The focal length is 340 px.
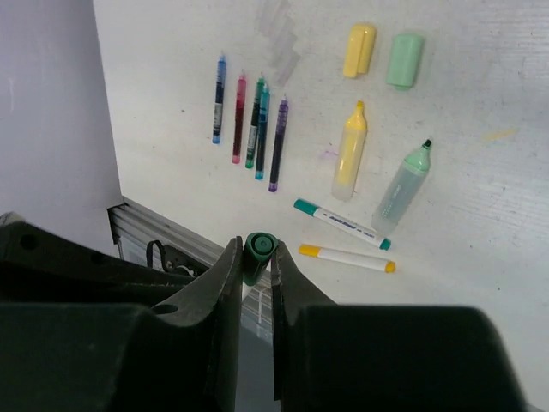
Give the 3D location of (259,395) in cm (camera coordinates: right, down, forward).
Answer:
(-2.8, 33.5, 60.8)

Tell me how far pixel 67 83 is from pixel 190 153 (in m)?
0.340

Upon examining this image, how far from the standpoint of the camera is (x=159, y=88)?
1.800 feet

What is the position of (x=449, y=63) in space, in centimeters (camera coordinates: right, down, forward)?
(14.4, -12.1, 27.4)

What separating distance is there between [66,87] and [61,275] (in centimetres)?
64.9

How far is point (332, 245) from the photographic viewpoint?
0.406 metres

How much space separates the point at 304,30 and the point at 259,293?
14.65 inches

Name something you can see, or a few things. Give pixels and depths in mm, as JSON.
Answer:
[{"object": "pale-green highlighter", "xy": [403, 189], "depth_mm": 315}, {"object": "green cap", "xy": [259, 248], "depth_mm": 133}, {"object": "pale-green cap", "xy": [403, 60], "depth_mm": 280}, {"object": "yellow cap", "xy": [358, 50], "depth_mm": 303}, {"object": "yellow highlighter", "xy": [351, 150], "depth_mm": 339}]

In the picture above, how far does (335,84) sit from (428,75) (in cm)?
9.2

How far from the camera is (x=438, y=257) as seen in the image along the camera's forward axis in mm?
325

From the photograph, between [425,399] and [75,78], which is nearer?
[425,399]

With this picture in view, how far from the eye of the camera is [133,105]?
615mm

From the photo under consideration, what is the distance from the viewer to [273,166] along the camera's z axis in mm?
421

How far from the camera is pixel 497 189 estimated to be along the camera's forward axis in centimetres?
27.7

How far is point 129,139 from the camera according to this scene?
0.661 m

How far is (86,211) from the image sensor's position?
2.484 feet

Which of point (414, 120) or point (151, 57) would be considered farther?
point (151, 57)

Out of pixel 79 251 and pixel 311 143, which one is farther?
pixel 311 143
